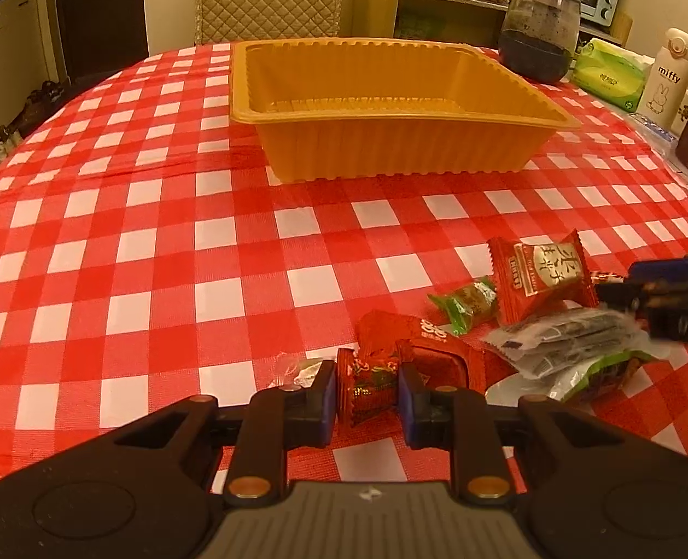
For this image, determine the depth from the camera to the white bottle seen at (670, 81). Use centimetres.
41.1 centimetres
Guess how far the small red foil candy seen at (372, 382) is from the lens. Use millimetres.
140 millimetres
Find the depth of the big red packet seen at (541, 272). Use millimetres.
204 millimetres
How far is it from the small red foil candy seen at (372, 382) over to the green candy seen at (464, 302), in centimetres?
9.3 centimetres
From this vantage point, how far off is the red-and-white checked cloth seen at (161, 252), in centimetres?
24.0 centimetres
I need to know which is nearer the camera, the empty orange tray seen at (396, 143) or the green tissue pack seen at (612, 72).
The empty orange tray
